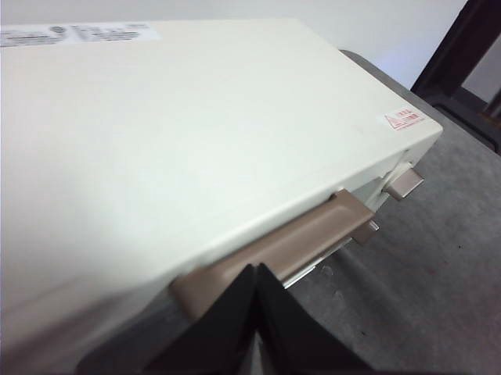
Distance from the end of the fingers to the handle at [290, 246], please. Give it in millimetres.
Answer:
Looks like 72 mm.
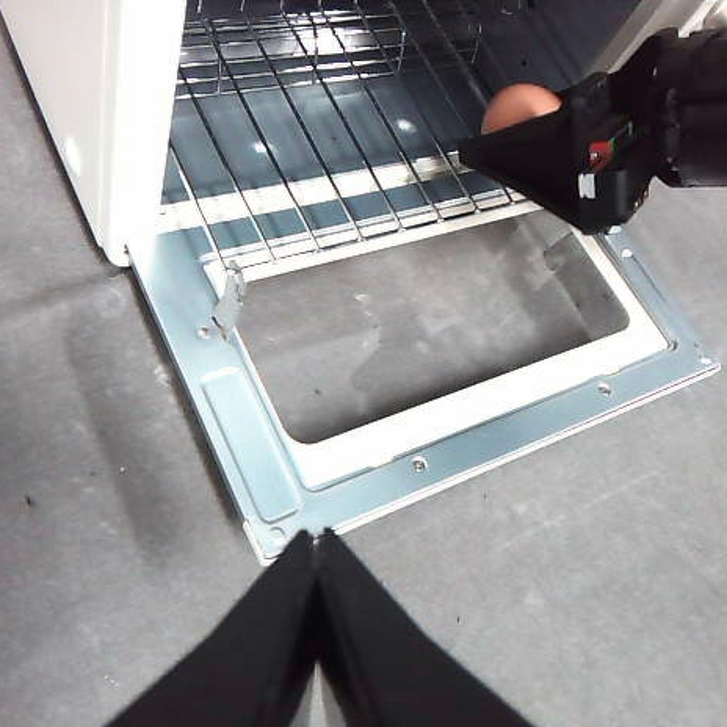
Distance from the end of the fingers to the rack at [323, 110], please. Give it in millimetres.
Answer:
Looks like 381 mm.
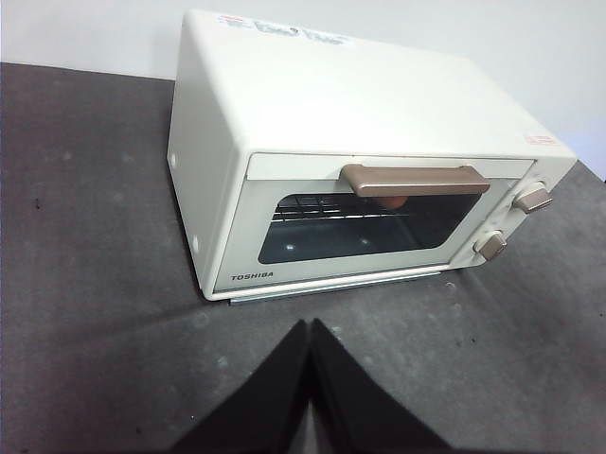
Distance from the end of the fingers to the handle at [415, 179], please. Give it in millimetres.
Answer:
Looks like 238 mm.
